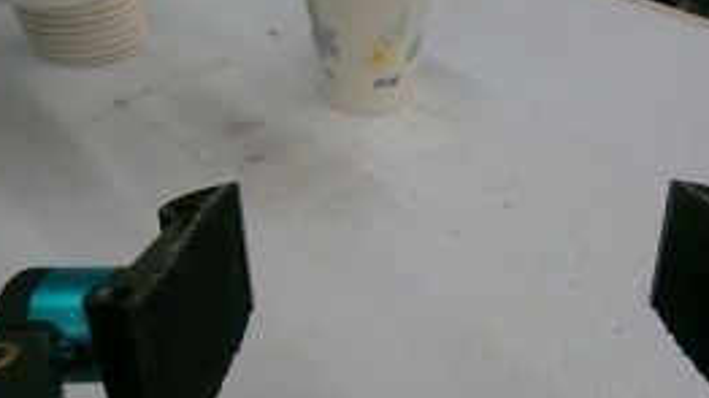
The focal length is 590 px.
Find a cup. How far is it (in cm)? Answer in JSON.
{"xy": [374, 1], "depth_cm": 27.9}
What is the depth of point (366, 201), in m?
0.276
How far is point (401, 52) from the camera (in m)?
0.307
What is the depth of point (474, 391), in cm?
20.6
